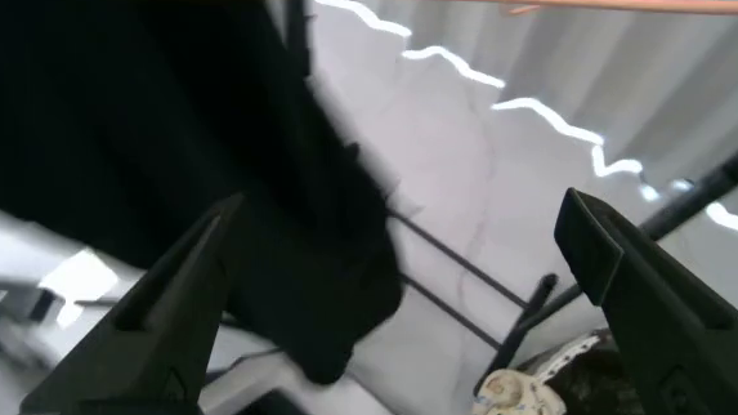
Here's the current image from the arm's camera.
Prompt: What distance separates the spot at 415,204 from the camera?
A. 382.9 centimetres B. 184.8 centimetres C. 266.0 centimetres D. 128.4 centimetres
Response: D

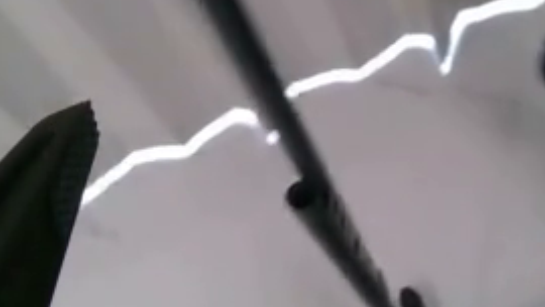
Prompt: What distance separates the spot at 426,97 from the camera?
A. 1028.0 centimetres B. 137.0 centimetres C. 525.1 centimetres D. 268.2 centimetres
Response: B

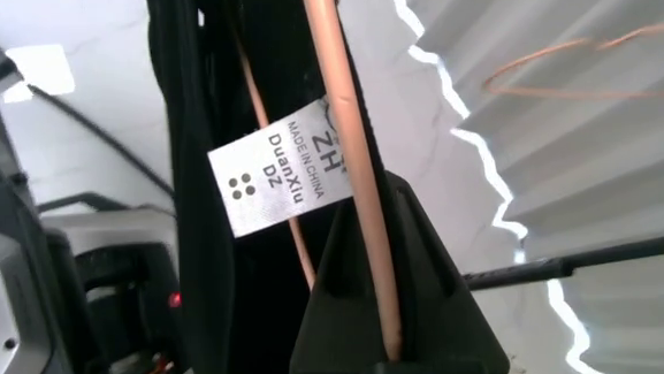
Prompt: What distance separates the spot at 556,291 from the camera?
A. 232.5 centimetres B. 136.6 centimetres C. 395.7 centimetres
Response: B

